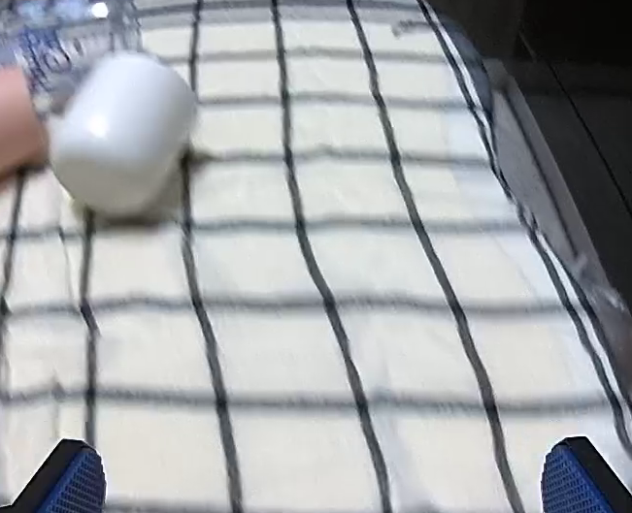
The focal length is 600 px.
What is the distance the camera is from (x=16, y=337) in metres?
0.26

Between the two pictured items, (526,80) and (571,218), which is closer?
(571,218)

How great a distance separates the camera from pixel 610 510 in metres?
0.08

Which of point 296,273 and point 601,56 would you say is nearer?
point 296,273

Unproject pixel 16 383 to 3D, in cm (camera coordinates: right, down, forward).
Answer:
(-13.8, 5.7, 24.7)

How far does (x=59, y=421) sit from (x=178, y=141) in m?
0.15

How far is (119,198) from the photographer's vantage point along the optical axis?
0.953 ft

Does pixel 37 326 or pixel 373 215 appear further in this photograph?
pixel 373 215

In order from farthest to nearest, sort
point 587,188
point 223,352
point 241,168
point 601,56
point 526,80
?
point 526,80
point 587,188
point 601,56
point 241,168
point 223,352

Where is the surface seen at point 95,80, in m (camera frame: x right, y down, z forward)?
(-0.114, -0.092, 0.286)

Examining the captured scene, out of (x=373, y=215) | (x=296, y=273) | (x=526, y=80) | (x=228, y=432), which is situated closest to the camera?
(x=228, y=432)

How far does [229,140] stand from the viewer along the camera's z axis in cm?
34.4

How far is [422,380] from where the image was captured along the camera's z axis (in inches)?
9.81

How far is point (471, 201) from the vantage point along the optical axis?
1.030 ft

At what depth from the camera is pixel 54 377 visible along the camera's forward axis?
0.25m

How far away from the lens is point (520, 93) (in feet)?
3.29

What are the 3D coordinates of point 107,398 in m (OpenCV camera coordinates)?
(-0.091, 0.061, 0.244)

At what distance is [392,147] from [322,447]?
0.594 feet

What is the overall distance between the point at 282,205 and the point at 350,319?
0.254 feet

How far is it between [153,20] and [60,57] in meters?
0.12

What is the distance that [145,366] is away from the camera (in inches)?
10.00

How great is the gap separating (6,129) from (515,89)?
926mm

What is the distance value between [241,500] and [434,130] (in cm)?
23.8
